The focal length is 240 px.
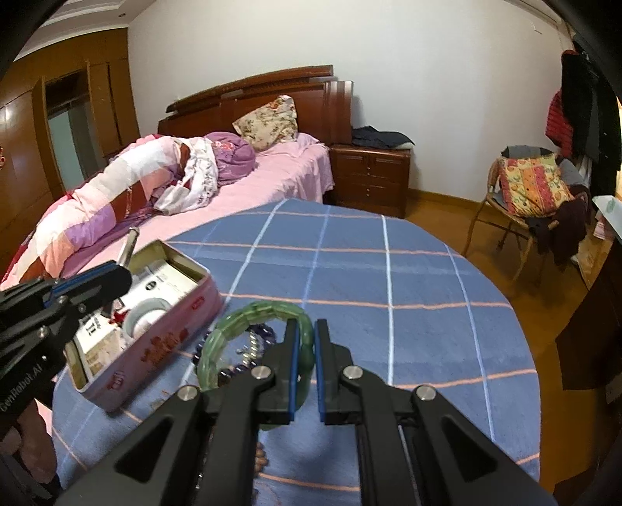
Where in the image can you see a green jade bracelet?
(249, 323)

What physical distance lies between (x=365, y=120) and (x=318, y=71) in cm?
52.8

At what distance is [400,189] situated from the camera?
140.3 centimetres

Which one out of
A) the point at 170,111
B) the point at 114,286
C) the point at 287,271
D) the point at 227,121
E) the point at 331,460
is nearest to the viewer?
the point at 114,286

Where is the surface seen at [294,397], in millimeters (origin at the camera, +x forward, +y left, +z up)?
(71, 3, -43)

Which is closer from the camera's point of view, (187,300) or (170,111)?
(187,300)

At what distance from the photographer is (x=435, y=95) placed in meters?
1.20

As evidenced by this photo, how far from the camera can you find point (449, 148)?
55.66 inches

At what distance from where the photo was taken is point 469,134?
127.4cm

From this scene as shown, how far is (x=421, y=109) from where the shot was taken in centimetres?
132.0

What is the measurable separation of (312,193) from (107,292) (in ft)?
4.05

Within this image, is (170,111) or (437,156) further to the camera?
(170,111)

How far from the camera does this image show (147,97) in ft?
6.10

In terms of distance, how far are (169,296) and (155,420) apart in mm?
257

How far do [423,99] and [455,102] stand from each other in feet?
0.84

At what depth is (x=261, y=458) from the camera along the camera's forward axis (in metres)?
0.13

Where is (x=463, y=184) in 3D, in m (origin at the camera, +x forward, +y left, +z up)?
(1.537, -1.295, 0.661)

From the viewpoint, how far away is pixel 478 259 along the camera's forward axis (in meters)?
1.14
